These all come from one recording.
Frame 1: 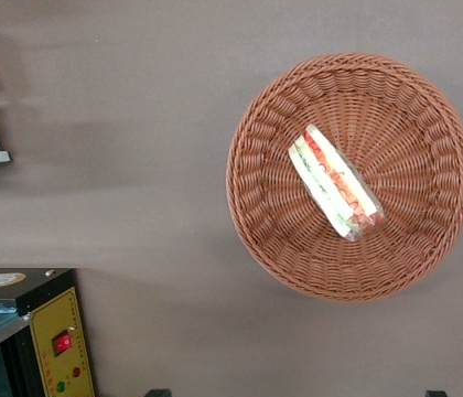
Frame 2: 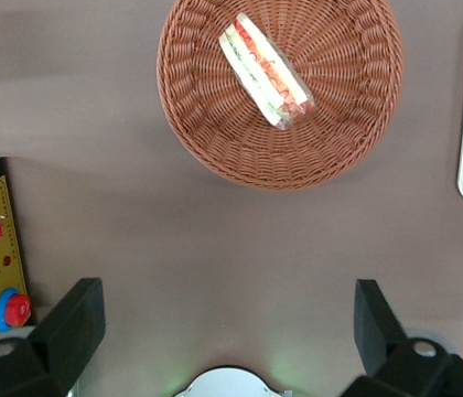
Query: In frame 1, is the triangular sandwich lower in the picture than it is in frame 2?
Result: Yes.
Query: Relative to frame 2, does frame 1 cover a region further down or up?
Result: Up.
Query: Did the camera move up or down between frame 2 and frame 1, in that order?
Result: Up.
